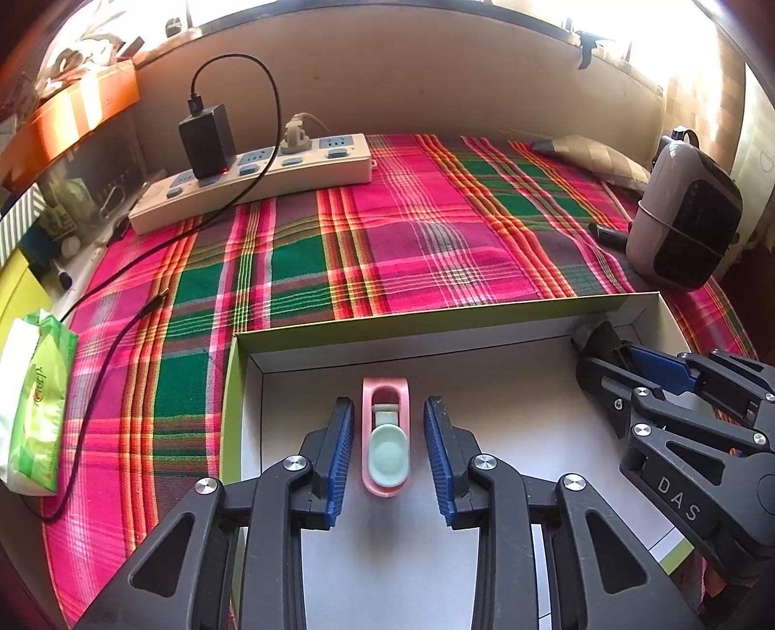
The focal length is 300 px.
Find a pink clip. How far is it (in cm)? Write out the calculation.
Position in the image: (383, 392)
Endpoints: (362, 437), (409, 437)
Size in the image = 409 - 362 = 47 px
Actual size ≈ 1.7 cm
Distance = focal length * actual size / size in the image = 300 * 1.7 / 47 = 10.9 cm
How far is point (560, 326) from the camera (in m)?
0.14
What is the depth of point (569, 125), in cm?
33.2
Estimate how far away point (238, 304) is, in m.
0.16
